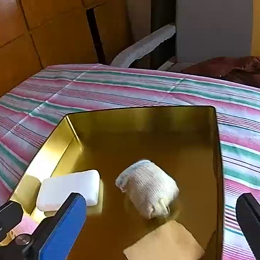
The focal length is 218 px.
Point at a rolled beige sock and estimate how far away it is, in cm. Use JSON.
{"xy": [148, 186], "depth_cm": 25.0}
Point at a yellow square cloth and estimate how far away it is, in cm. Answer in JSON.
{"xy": [163, 255], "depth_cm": 18.2}
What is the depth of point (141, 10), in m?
1.322
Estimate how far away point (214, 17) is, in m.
0.872
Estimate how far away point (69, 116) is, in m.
0.388
